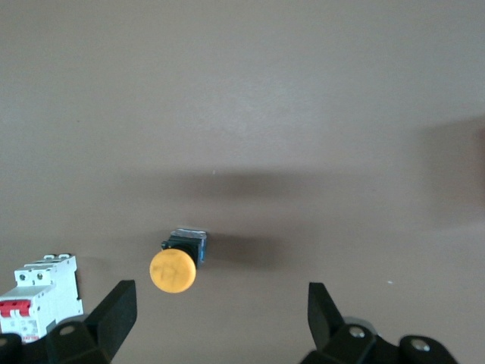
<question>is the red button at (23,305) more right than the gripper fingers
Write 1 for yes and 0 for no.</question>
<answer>0</answer>
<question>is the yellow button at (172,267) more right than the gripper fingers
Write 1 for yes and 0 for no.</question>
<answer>0</answer>
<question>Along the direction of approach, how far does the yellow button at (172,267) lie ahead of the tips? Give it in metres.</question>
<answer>0.083</answer>
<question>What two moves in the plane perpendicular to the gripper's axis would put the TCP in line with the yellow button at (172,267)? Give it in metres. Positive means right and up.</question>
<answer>-0.050, -0.021</answer>
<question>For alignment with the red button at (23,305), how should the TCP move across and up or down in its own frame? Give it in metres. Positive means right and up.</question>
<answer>-0.191, -0.064</answer>
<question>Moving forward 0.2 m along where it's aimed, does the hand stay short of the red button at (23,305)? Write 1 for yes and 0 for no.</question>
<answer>0</answer>
